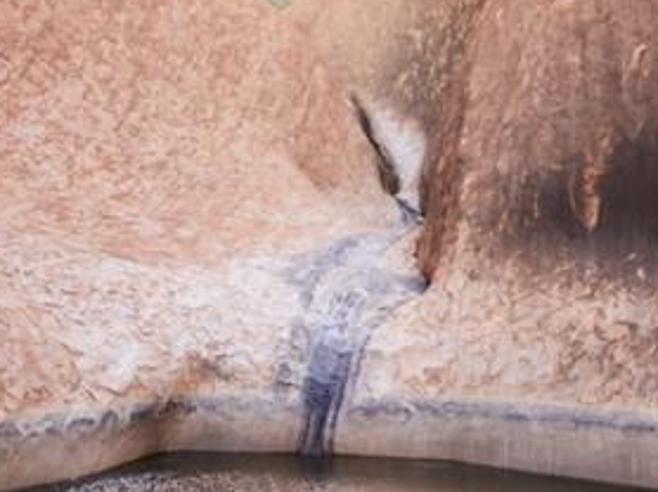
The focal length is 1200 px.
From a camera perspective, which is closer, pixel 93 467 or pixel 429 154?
pixel 93 467

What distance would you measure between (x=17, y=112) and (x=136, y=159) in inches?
58.2

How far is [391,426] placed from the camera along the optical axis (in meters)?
10.8

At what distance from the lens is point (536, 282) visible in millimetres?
11579

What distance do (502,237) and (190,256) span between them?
10.7 feet

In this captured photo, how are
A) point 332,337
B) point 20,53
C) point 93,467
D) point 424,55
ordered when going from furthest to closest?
point 424,55 → point 20,53 → point 332,337 → point 93,467

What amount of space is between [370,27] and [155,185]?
7.33m

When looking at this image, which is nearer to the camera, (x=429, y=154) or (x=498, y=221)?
(x=498, y=221)

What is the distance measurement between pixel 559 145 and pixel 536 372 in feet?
7.87

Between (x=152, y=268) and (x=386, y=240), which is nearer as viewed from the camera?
(x=152, y=268)

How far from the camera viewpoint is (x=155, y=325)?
36.3 ft

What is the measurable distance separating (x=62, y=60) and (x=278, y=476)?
678cm

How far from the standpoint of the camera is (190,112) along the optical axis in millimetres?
14996

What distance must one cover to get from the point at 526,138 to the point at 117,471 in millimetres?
5330

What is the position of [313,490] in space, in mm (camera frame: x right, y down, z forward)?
(-118, 1904, 9290)

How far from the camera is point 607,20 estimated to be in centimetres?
1203

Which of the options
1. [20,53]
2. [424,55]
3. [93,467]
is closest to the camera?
[93,467]

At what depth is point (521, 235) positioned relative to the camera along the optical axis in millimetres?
12007

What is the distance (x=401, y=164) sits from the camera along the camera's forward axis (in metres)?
17.6

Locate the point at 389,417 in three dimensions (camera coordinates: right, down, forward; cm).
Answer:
(53, 154, 1084)

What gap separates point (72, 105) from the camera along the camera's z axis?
554 inches

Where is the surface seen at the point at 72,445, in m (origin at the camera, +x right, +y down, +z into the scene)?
(-2.11, 1.65, 9.65)

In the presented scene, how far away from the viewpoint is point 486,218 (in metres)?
12.3
